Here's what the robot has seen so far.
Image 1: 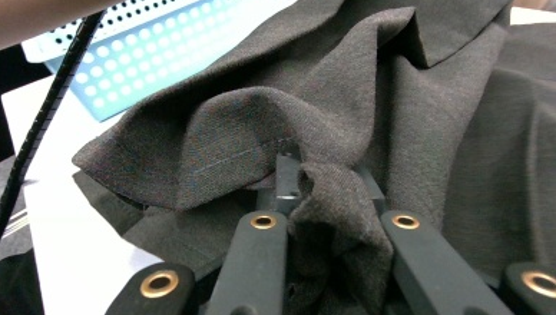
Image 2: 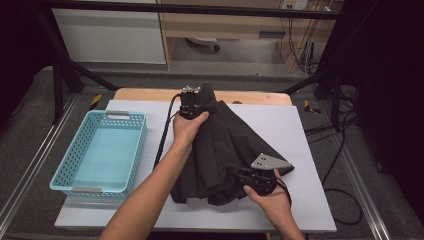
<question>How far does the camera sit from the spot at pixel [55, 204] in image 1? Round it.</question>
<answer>11 inches</answer>
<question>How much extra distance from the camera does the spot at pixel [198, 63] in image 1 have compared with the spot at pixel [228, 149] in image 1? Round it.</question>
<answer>10 inches</answer>
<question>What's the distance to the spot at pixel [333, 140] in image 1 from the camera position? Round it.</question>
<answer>4 inches</answer>
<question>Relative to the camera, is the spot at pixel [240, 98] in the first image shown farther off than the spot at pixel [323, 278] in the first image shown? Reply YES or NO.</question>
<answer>YES</answer>
